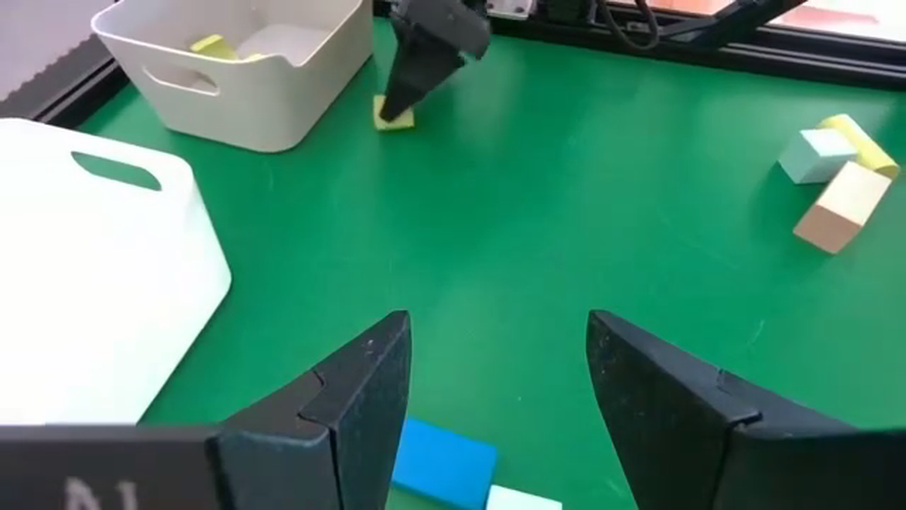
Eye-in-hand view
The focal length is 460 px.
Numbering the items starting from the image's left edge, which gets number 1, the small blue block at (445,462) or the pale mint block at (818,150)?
the small blue block
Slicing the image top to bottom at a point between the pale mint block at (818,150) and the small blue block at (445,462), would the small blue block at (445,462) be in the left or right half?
left
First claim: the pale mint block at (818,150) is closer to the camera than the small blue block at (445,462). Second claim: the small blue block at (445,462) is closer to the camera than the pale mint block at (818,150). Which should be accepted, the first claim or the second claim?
the second claim
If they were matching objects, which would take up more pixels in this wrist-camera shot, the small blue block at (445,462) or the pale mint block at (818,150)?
the small blue block
